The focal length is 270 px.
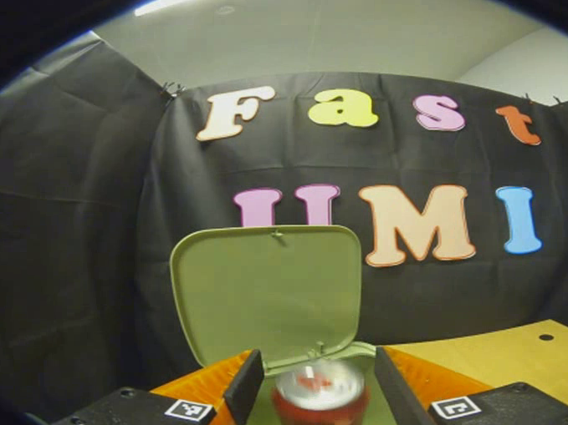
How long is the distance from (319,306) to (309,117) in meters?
0.73

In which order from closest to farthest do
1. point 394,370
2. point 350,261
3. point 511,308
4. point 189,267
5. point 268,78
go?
point 394,370
point 189,267
point 350,261
point 511,308
point 268,78

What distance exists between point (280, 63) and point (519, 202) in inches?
71.89

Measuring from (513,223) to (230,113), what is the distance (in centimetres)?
107.5

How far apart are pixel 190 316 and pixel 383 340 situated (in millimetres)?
689

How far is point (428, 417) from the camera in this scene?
49 mm

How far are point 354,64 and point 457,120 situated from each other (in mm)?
1333

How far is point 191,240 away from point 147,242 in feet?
2.31

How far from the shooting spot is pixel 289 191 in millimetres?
801

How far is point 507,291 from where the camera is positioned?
1.982 ft

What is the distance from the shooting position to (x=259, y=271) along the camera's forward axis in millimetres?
270

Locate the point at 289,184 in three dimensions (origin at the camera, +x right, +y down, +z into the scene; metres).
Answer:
(0.014, -0.100, 0.804)

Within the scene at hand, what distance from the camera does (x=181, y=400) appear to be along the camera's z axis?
2.65 inches

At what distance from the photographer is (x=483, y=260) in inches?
25.33

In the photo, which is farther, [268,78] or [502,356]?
[268,78]

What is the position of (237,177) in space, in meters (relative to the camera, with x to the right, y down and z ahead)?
(-0.150, -0.131, 0.840)

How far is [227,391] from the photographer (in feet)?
0.28

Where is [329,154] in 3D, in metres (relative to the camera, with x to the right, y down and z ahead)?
(0.135, -0.210, 0.794)

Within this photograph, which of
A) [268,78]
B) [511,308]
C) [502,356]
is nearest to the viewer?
[502,356]

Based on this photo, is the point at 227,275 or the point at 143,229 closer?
the point at 227,275

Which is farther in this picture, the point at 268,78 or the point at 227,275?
the point at 268,78

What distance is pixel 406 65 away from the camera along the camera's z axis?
1.66 m

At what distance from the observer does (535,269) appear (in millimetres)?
583
